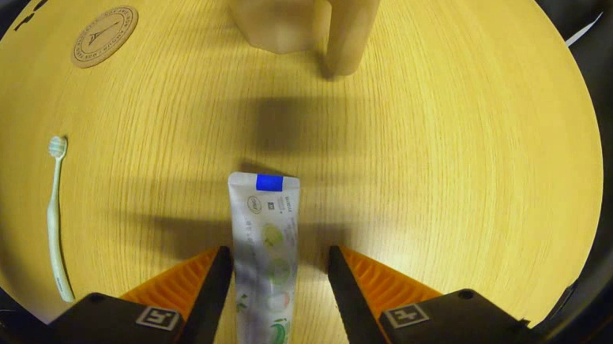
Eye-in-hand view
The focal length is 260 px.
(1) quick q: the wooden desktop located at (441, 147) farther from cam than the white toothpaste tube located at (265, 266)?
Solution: yes
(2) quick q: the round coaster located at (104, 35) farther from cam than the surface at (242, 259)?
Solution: yes
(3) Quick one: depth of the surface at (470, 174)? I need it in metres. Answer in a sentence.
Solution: The distance from the camera to the surface at (470, 174) is 0.162 metres.
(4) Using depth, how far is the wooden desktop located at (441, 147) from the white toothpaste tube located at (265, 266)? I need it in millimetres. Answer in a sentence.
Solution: The actual distance between the wooden desktop located at (441, 147) and the white toothpaste tube located at (265, 266) is close to 144 millimetres.
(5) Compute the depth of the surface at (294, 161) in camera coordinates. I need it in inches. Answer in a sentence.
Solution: The camera sees the surface at (294, 161) at a depth of 6.2 inches.
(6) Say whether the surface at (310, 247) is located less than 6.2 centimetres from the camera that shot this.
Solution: no
